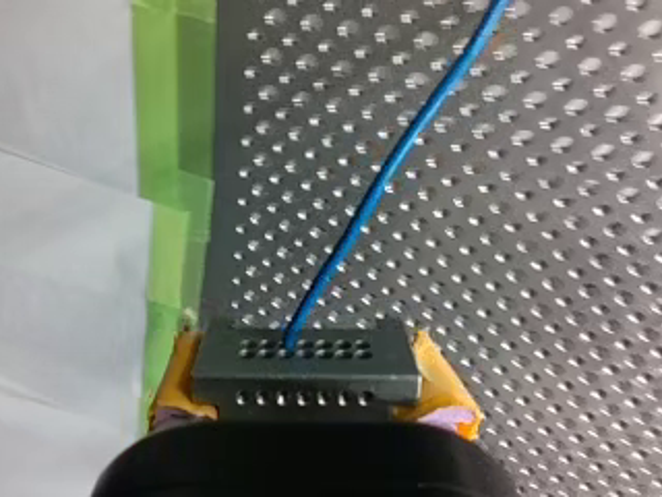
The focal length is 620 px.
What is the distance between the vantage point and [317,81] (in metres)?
0.344

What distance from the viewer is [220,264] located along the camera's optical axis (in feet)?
1.363

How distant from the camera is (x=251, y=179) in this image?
380 mm

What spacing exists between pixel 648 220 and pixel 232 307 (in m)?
0.259

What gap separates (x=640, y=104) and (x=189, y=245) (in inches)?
10.74

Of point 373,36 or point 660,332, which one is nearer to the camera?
point 373,36

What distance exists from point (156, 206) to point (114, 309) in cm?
10.6

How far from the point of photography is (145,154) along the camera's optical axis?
0.389 m

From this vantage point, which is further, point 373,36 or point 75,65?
point 75,65

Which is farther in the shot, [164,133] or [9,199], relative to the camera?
[9,199]

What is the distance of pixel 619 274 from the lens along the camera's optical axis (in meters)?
0.357

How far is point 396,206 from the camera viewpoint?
0.367 meters

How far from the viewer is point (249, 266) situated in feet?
1.351

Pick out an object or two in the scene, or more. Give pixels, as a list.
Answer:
- dark grey rectangular connector (307, 365)

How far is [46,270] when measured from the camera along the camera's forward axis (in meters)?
0.465

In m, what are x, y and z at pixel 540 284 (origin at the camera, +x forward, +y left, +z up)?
(0.370, -0.122, -0.021)

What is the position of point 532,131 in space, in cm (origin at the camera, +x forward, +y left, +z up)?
(33.0, -10.4, 6.0)

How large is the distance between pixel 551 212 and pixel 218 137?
0.195 m
